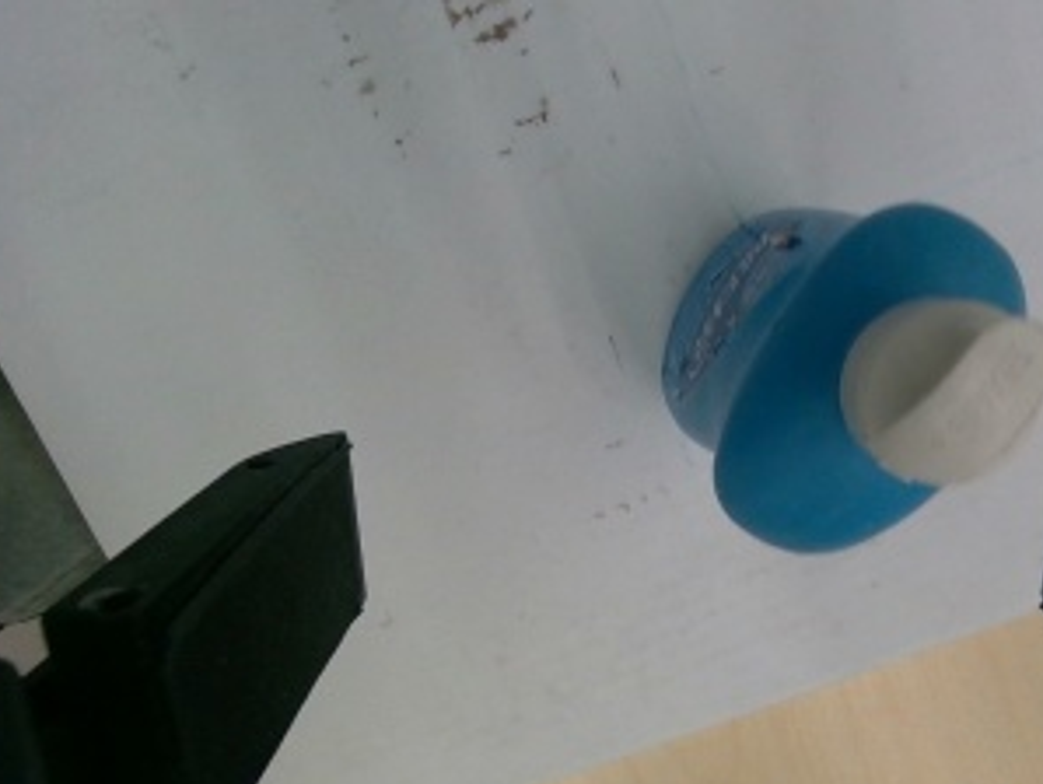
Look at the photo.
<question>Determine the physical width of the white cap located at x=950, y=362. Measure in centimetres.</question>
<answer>Looks like 3.2 centimetres.</answer>
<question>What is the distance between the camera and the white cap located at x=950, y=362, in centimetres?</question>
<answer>I'd say 12.3 centimetres.</answer>
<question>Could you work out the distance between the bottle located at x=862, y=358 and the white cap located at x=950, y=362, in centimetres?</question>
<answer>They're about 1.7 centimetres apart.</answer>
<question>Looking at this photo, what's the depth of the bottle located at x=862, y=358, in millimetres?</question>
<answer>Approximately 136 millimetres.</answer>
